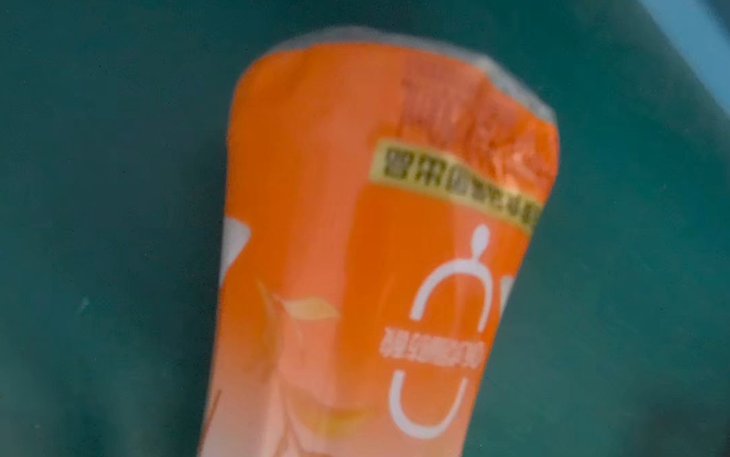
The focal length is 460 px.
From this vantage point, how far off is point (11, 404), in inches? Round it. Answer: 4 inches
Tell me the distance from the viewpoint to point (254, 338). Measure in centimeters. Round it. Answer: 8 centimeters
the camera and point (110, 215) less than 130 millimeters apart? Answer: Yes
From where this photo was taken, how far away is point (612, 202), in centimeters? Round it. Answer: 17 centimeters
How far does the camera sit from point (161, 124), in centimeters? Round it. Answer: 11 centimeters
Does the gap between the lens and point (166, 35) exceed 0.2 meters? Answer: No
